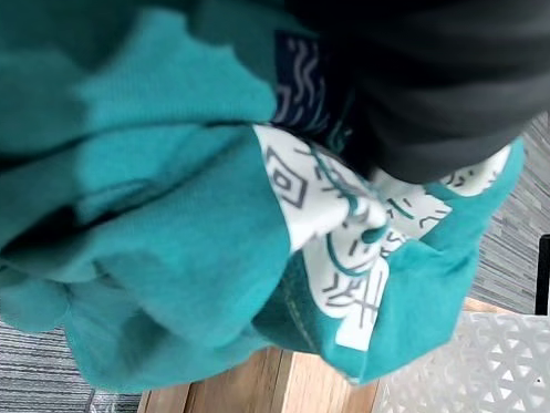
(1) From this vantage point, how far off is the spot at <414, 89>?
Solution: The spot at <414, 89> has a depth from the camera of 63 mm.
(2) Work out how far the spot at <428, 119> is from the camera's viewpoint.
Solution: From the viewpoint of this photo, the spot at <428, 119> is 66 mm away.
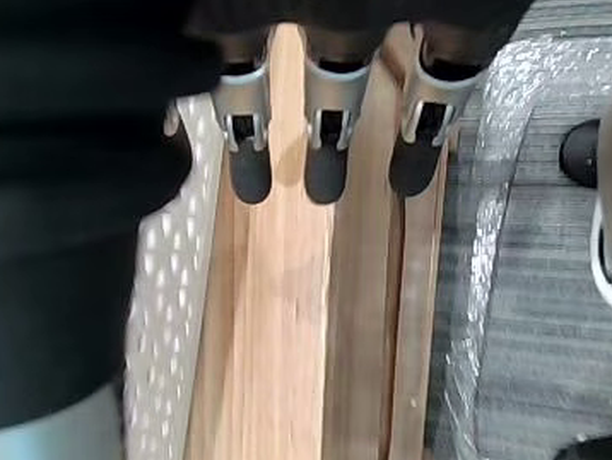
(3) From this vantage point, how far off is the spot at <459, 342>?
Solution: The spot at <459, 342> has a depth from the camera of 638 mm.
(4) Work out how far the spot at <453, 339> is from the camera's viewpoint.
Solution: From the viewpoint of this photo, the spot at <453, 339> is 639 mm away.
